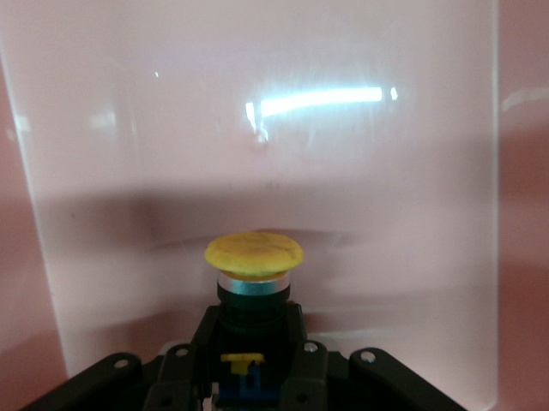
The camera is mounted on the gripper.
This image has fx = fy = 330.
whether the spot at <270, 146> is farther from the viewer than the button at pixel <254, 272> yes
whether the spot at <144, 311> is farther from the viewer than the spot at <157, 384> yes
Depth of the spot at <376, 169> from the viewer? 15.2 cm
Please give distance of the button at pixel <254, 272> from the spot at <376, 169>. 7.5 cm
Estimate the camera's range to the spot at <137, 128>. 14.9 cm
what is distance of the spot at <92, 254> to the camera 15.7 cm
